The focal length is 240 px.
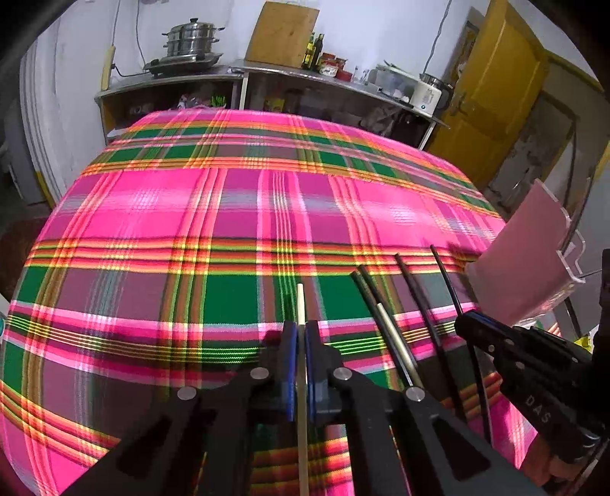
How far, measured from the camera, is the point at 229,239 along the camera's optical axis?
0.567 feet

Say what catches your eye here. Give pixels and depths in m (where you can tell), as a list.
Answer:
- plaid tablecloth (229, 214): 0.189 m
- yellow door (496, 99)
- counter (289, 69)
- pale wooden chopstick (300, 305)

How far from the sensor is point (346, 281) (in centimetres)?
17.5

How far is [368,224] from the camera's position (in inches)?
8.68

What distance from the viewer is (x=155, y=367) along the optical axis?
0.353ft

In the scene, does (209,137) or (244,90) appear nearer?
(209,137)

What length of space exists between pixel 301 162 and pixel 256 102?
3.867ft

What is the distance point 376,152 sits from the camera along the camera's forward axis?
358 mm

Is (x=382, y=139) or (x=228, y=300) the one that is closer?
(x=228, y=300)

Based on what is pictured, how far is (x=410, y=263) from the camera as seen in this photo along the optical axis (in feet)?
0.67

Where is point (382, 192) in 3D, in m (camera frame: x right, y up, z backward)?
(0.098, 0.091, -0.266)

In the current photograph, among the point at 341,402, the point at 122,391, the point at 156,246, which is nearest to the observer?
the point at 341,402

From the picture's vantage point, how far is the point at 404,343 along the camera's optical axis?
0.15m

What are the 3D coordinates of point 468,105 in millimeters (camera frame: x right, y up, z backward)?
(1031, 1001, -907)

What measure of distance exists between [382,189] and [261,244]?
18.2 cm

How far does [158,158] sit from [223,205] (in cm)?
13.4

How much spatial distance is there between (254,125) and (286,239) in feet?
0.83

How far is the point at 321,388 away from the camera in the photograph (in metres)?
0.07
